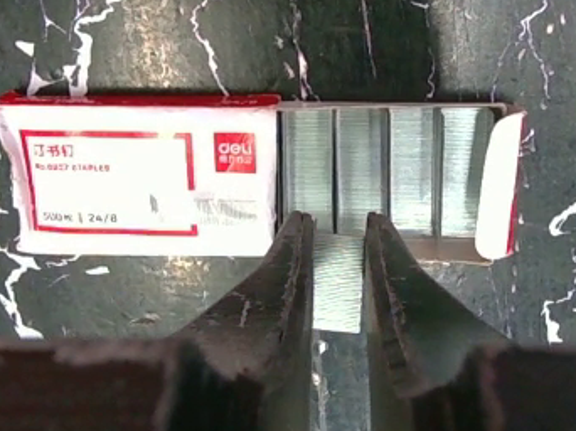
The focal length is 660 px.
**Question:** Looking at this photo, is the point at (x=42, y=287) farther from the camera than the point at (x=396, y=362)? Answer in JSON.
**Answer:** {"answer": true}

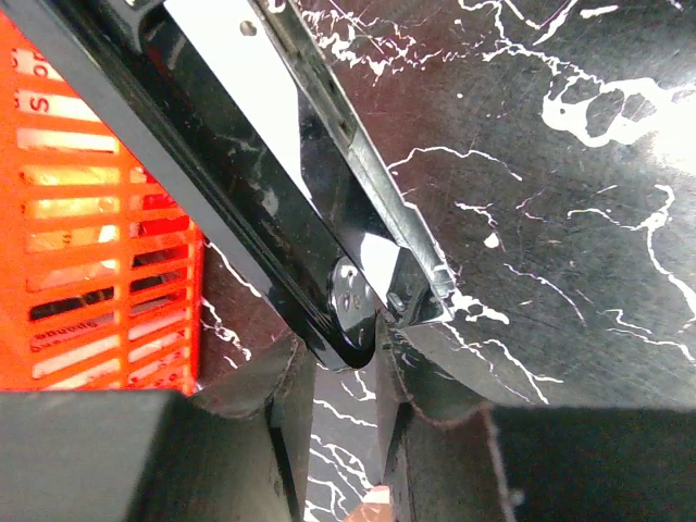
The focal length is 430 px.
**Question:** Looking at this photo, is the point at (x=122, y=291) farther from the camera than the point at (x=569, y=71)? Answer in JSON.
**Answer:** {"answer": true}

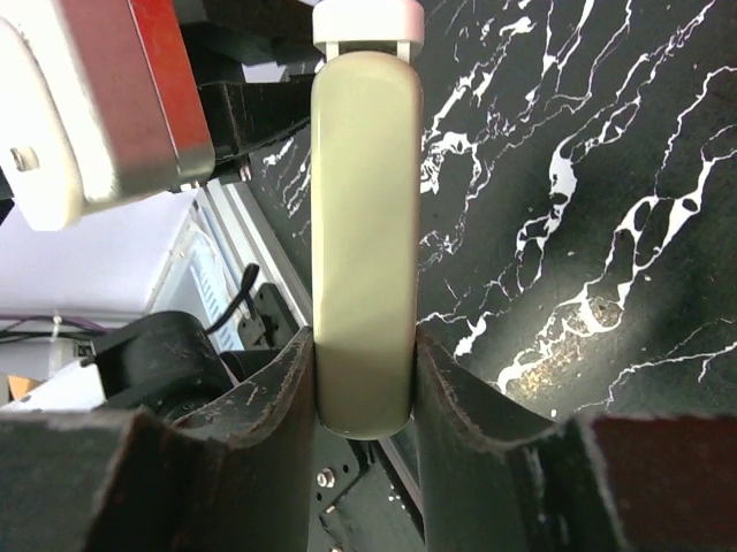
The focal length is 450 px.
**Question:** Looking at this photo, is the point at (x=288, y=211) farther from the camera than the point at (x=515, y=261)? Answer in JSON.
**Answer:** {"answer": true}

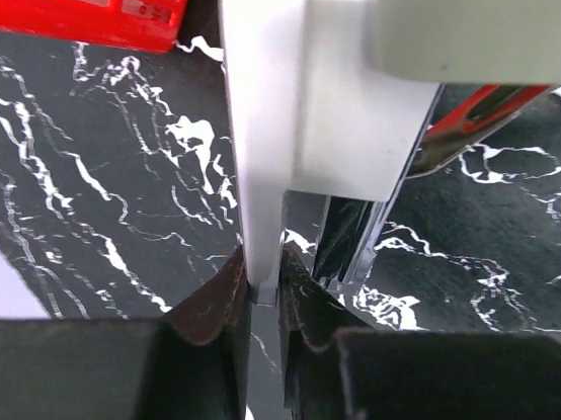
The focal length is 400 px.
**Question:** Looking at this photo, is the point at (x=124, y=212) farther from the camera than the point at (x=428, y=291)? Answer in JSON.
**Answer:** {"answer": true}

